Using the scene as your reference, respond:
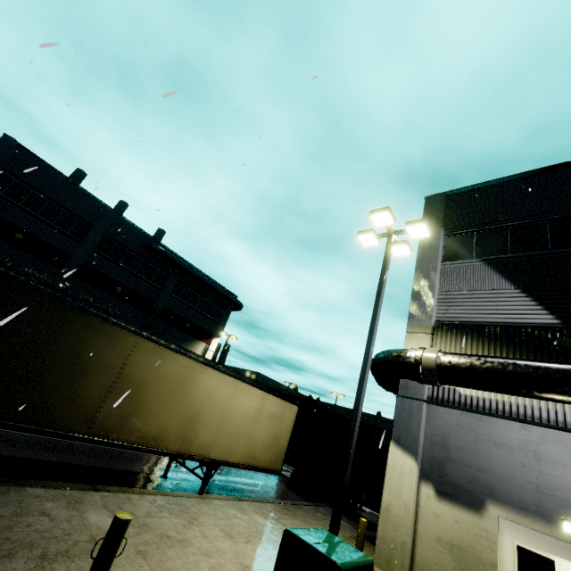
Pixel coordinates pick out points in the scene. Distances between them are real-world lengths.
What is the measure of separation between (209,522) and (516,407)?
9.25 metres

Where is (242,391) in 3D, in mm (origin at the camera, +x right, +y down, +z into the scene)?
(-1549, 3784, 10219)

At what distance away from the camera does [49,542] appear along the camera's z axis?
4539 mm

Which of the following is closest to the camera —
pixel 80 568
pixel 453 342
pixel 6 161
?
pixel 80 568

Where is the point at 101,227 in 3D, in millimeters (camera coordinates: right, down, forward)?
(-16566, -5174, 25672)

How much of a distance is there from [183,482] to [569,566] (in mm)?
11169

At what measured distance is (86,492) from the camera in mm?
6570

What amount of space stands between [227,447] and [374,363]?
236 inches

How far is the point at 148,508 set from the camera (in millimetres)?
6910

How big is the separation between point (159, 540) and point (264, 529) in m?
3.64

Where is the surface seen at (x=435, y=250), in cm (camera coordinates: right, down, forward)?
(668, -157, 1270)

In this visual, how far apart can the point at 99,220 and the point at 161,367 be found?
76.6ft

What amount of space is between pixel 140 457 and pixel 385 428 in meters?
63.1

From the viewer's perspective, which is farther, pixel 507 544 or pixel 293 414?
pixel 293 414

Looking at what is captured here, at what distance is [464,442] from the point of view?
883cm

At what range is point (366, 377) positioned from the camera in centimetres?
801

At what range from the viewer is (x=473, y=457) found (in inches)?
336

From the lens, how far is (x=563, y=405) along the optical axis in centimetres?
795

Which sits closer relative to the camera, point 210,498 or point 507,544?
point 507,544

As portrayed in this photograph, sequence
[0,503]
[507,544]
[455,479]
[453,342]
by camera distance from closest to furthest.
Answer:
[0,503], [507,544], [455,479], [453,342]

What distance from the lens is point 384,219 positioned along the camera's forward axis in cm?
960

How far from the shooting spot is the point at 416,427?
961 centimetres

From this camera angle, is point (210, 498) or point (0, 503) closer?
point (0, 503)
